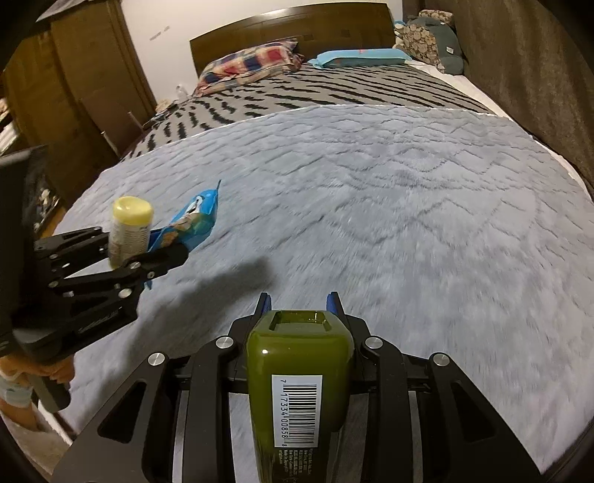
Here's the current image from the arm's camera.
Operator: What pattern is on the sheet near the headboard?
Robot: Dark zebra-like stripes
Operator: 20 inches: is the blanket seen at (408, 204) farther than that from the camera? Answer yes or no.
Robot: no
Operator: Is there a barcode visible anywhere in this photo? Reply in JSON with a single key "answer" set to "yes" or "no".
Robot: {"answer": "yes"}
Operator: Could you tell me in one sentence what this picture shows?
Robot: A black gripper holds a green bottle over a bed with a grey quilted cover, while another gripper on the left holds a yellow-capped container and a blue packet.
